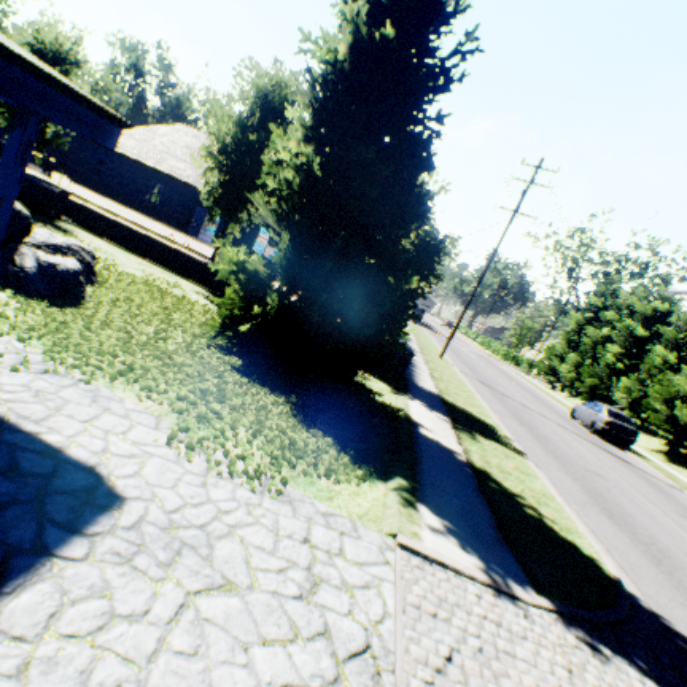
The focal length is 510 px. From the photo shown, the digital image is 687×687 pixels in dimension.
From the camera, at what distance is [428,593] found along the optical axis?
197 inches

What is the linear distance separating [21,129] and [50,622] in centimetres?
483

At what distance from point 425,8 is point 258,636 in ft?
38.2

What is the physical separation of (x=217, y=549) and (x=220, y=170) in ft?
50.7

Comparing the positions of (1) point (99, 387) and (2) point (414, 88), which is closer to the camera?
(1) point (99, 387)

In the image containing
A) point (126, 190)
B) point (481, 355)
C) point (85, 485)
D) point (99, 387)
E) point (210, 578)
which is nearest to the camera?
point (210, 578)

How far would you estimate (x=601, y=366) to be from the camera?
4330 centimetres

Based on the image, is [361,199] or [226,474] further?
[361,199]

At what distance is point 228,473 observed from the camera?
534cm

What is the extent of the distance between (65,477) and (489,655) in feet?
12.6

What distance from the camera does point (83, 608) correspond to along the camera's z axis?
9.62 feet

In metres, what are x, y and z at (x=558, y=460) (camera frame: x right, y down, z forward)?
(6.25, 3.44, 15.80)

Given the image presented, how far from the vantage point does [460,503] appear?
25.1 ft

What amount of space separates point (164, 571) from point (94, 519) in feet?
2.26

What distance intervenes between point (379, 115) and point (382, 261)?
3.34 m

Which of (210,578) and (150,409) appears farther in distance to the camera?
(150,409)

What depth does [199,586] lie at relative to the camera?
3.59 metres

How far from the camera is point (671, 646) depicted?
6587 millimetres

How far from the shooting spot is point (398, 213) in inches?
423

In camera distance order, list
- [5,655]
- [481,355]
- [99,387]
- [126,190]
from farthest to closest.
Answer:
[481,355] → [126,190] → [99,387] → [5,655]

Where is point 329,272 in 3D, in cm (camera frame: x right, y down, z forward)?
(-32, -143, 1028)

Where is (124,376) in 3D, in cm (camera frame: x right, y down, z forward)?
(-292, 43, 650)

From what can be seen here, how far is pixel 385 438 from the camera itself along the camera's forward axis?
9.49 metres
